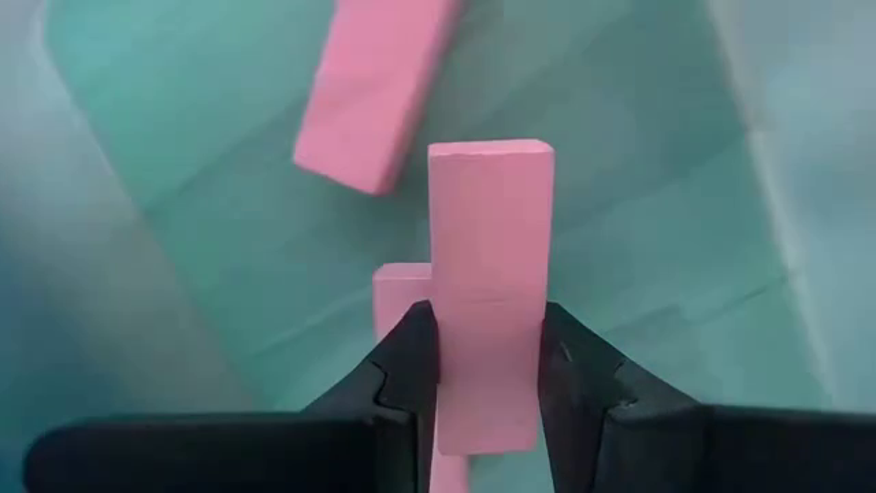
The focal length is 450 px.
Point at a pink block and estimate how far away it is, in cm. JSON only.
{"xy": [390, 33], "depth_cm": 9.9}
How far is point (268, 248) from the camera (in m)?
0.140
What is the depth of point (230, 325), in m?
0.148
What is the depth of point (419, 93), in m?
0.103
